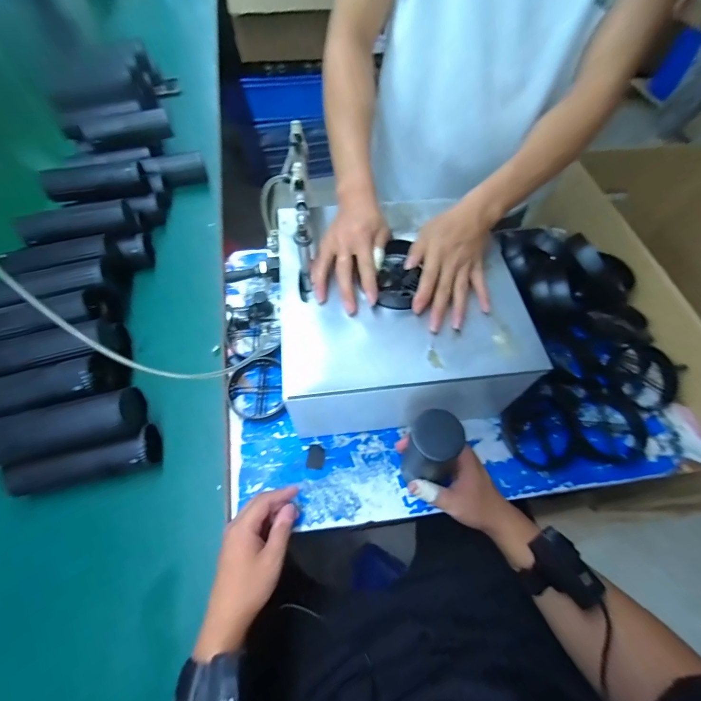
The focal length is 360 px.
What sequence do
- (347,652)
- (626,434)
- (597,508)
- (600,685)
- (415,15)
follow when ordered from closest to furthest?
(600,685) → (347,652) → (415,15) → (626,434) → (597,508)

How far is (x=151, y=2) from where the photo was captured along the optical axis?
142.3cm

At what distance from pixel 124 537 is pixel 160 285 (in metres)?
0.407

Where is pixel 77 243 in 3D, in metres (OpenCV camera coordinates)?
(-0.434, -0.169, 0.565)

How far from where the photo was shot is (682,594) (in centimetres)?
122.6

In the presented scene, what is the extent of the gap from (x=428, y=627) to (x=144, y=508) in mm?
388

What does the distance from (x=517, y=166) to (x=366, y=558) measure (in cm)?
98.9

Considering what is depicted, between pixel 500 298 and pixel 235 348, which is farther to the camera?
pixel 235 348

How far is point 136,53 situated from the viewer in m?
0.758

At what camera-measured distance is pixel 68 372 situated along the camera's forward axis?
446 mm

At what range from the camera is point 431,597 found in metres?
0.463

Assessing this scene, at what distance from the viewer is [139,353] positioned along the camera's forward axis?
0.548 meters

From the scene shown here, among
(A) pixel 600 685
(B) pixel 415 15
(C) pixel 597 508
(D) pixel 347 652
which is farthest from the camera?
(C) pixel 597 508

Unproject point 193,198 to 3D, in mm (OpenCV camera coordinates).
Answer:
(-336, -324, 764)

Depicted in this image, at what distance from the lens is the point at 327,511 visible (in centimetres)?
47.4

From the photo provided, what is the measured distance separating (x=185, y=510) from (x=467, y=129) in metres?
0.665

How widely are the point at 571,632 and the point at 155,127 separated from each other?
42.46 inches

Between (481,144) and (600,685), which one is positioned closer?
(600,685)

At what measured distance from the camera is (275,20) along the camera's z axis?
141.0 cm

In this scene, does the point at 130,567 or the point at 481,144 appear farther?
the point at 481,144

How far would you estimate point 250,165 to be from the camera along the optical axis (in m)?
1.647

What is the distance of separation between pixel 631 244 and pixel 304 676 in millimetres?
813

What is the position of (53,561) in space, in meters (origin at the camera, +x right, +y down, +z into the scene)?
(-0.364, 0.259, 0.437)
